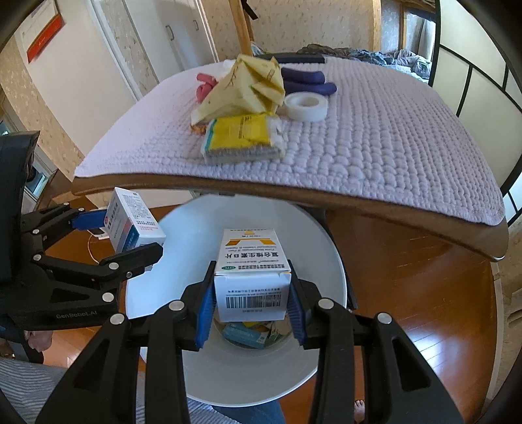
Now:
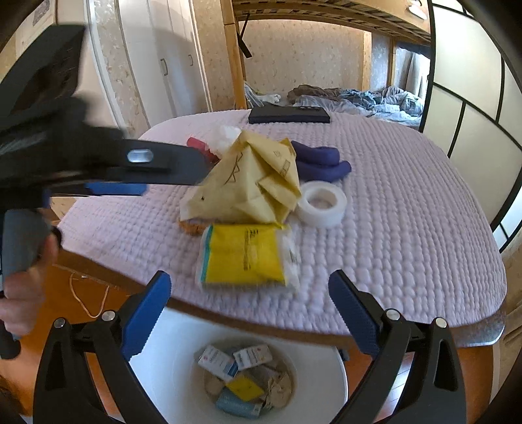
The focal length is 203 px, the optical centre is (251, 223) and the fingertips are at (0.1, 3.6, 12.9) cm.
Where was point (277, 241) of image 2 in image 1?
[266, 121]
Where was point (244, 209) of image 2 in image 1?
[241, 105]
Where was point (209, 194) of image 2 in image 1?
[213, 98]
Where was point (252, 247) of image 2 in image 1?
[245, 126]
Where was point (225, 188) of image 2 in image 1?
[225, 91]
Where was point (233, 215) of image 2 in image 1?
[232, 112]
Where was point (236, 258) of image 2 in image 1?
[233, 133]
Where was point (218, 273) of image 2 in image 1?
[218, 142]
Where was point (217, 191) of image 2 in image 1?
[219, 95]
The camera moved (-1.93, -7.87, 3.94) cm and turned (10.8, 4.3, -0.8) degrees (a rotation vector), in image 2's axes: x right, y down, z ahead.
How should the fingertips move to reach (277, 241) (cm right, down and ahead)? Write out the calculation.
In image 1: (266, 121)
Lens distortion: too large to triangulate
Estimated depth: about 16.4 cm
Right of the camera = (x - centre x) * depth / focal length = (277 - 251) * 16.4 / 203 = 2.1 cm
Down from the camera = (y - centre y) * depth / focal length = (241 - 223) * 16.4 / 203 = 1.5 cm
Offset = (right, down, depth) - fingertips = (2.1, 1.5, 16.4) - (0.1, 3.6, 12.9) = (2.0, -2.1, 3.5) cm
Is that point where the fingertips would close? no
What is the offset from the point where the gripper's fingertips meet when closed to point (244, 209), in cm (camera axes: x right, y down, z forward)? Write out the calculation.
In image 1: (241, 105)
Lens distortion: too large to triangulate
Estimated depth: about 17.5 cm
Right of the camera = (x - centre x) * depth / focal length = (244 - 251) * 17.5 / 203 = -0.6 cm
Down from the camera = (y - centre y) * depth / focal length = (209 - 223) * 17.5 / 203 = -1.2 cm
Offset = (right, down, depth) - fingertips = (-0.6, -1.2, 17.5) - (0.1, 3.6, 12.9) = (-0.7, -4.8, 4.6) cm
Is that point where the fingertips would close? no
